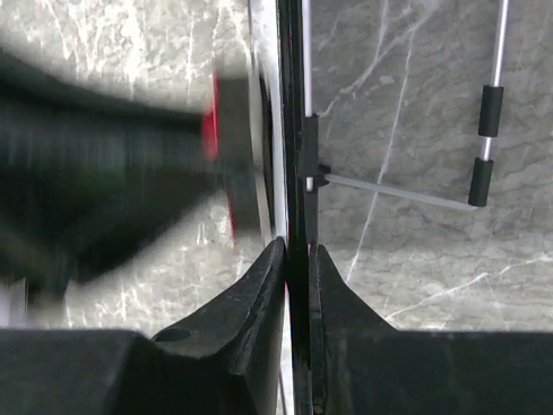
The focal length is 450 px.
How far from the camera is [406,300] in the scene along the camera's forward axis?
309 mm

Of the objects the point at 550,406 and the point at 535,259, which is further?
the point at 535,259

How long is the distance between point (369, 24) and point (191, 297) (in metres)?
0.334

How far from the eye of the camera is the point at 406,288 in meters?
0.306

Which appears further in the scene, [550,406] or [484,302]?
[484,302]

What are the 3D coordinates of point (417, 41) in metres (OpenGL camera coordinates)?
(0.081, 0.095, -0.245)

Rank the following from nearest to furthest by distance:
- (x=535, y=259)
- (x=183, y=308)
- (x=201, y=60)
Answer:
(x=535, y=259)
(x=201, y=60)
(x=183, y=308)

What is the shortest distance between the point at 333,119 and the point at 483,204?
4.38 inches

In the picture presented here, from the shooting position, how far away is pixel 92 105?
17.2 centimetres

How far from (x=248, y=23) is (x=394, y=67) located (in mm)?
116

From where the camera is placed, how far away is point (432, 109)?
0.252 metres

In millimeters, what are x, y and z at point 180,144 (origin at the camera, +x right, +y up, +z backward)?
(-35, 23, -164)

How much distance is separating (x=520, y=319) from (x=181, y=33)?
0.322 meters

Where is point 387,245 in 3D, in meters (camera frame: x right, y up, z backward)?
(0.077, -0.027, -0.304)

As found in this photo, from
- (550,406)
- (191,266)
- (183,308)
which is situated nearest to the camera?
(550,406)

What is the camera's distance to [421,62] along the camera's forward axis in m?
0.248

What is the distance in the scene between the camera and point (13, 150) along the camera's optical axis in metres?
0.151

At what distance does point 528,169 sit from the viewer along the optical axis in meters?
0.230

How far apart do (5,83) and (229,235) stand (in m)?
0.259

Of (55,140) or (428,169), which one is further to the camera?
(428,169)

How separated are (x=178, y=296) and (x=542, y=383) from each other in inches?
19.31

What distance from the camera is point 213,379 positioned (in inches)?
1.89

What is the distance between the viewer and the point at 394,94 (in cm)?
26.4
